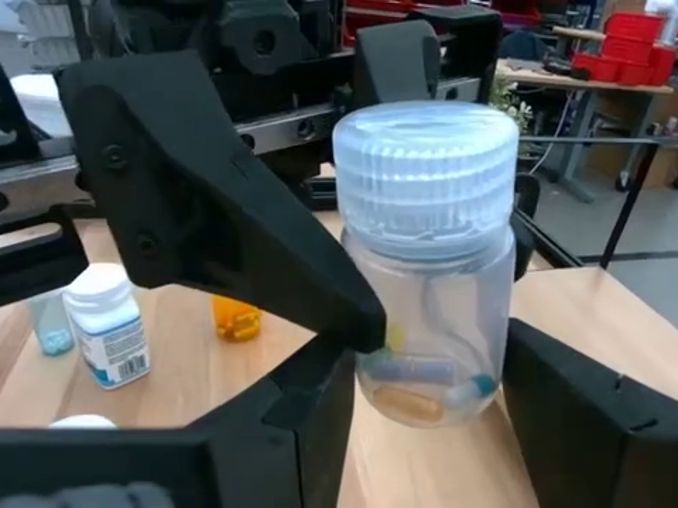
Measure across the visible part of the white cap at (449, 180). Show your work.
Real span: about 3.2 cm
Endpoints: (336, 180), (513, 180)
Span in pixels = 513 - 336 = 177 px
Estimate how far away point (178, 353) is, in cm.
37.2
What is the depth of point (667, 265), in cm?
234.2
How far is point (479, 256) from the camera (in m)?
0.082
